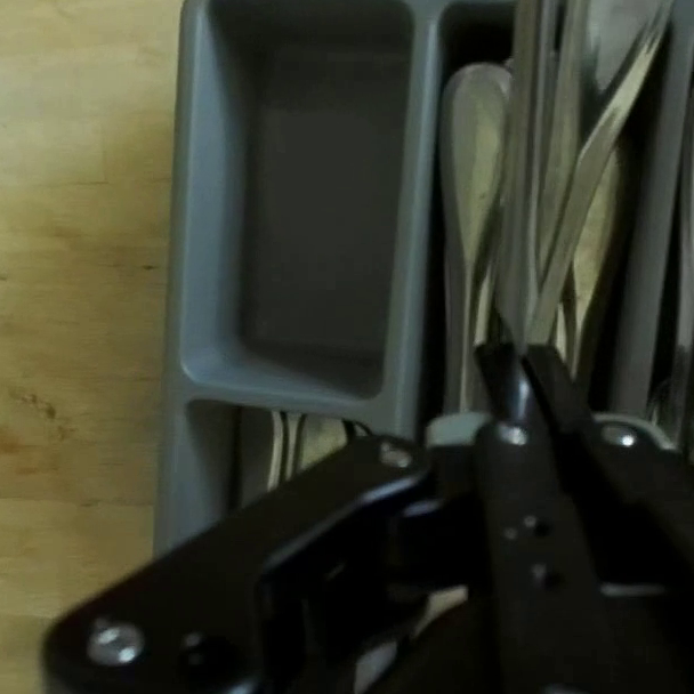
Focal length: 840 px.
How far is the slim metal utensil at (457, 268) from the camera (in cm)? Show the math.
Real size ≈ 8.9 cm
Opposite edges: (445, 381), (480, 64)
Apparent size = sqrt((480 - 445)^2 + (381 - 64)^2) = 319 px
Distance from the camera = focal length * real size / apparent size = 840 * 8.9 / 319 = 23.4 cm
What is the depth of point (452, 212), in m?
0.232
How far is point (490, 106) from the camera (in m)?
0.225
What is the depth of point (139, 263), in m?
0.292
